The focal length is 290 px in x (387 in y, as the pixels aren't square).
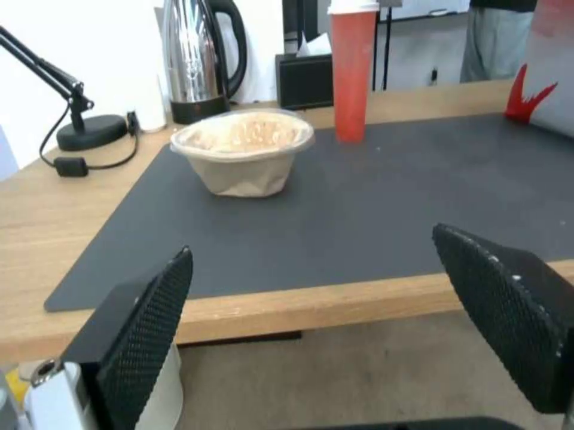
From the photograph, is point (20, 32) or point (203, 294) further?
point (20, 32)

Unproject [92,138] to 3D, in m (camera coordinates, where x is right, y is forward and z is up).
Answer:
(-0.432, 0.656, 0.140)

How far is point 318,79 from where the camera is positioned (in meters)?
0.75

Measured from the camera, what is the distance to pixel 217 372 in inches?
45.83

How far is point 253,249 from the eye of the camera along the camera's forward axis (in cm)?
34.4

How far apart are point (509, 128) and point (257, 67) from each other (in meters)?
0.62

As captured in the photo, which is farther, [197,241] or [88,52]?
[88,52]

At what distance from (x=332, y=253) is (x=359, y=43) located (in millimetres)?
313

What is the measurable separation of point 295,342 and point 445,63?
2.83m

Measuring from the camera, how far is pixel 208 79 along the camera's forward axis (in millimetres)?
721

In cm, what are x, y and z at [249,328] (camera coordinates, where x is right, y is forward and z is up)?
(-3.4, 27.9, -7.7)

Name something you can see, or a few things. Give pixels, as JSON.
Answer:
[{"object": "beige bowl", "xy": [242, 150]}]

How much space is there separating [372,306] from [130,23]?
2.787ft

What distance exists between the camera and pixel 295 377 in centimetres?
112.8

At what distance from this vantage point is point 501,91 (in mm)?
773

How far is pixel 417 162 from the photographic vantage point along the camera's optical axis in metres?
0.49

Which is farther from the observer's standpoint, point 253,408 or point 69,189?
point 253,408

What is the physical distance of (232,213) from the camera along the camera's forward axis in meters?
0.41
